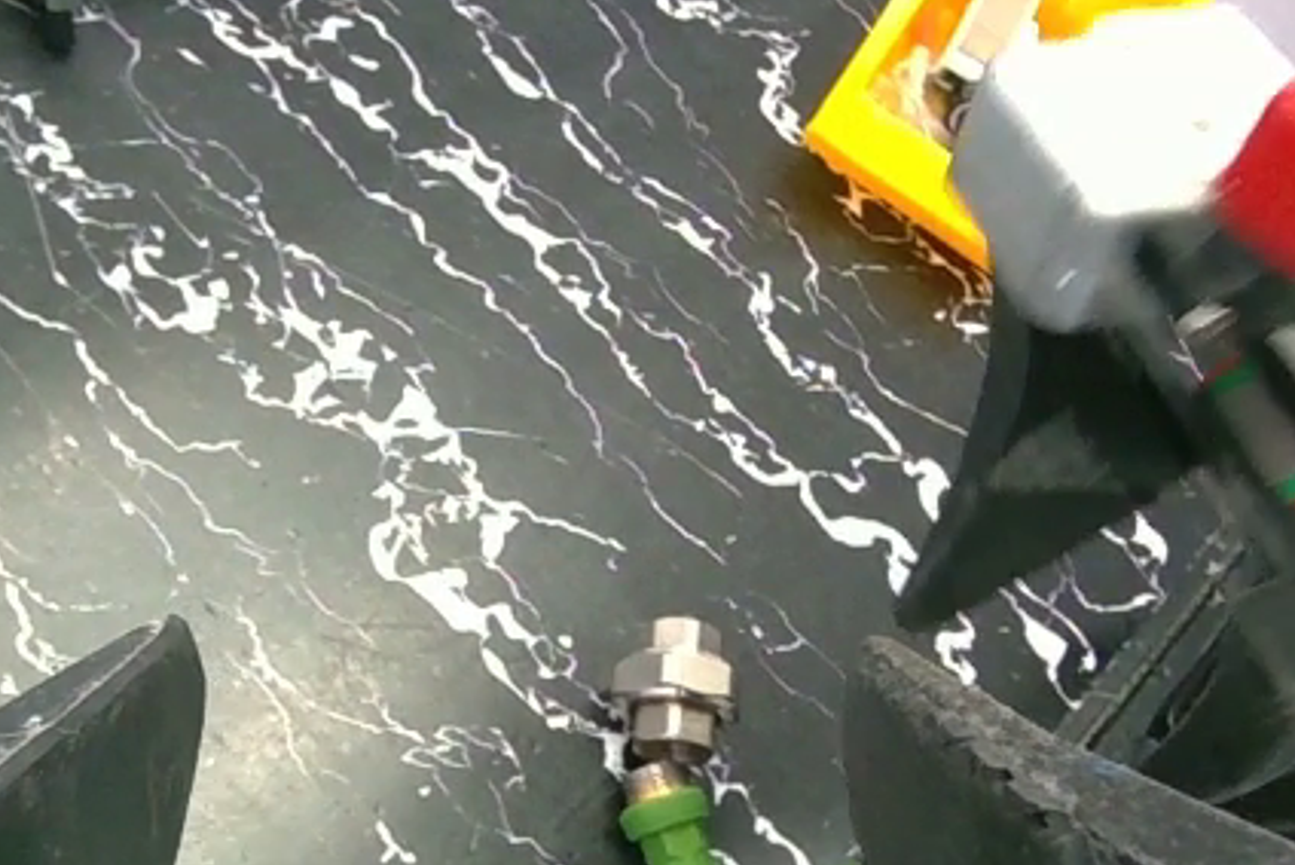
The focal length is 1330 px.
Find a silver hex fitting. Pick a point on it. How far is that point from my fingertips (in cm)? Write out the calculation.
Where the fingertips would meet: at (510, 656), depth: about 14.9 cm
Silver hex fitting: at (676, 677), depth: about 41.0 cm
Forward = object depth - fingertip depth = 41.0 - 14.9 = 26.1 cm
Right of the fingertips: about 4.7 cm
Down from the fingertips: about 3.7 cm
Straight-line distance = sqrt(forward^2 + right^2 + down^2) = sqrt(26.1^2 + 4.7^2 + 3.7^2) = 26.8 cm
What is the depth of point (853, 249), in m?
0.57
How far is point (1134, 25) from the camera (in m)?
0.20
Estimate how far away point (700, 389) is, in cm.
51.2
